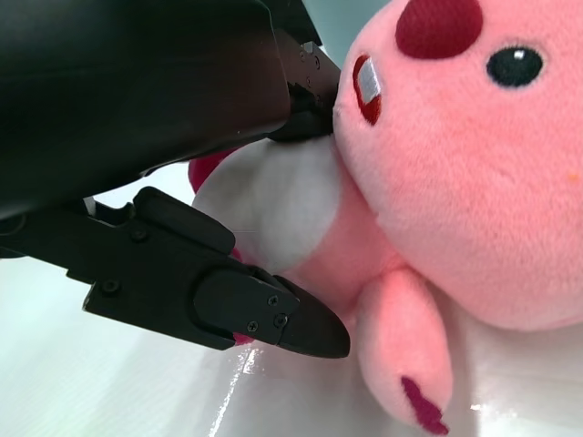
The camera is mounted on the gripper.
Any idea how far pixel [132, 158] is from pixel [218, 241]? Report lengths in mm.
36 mm or so.
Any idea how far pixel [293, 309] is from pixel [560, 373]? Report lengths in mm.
87 mm or so.
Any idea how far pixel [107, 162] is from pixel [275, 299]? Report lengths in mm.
57 mm or so.
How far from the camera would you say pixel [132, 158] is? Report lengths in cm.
It's 6 cm away.
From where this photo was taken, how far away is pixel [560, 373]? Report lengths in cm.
About 11 cm.
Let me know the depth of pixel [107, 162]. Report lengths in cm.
6 cm or so.
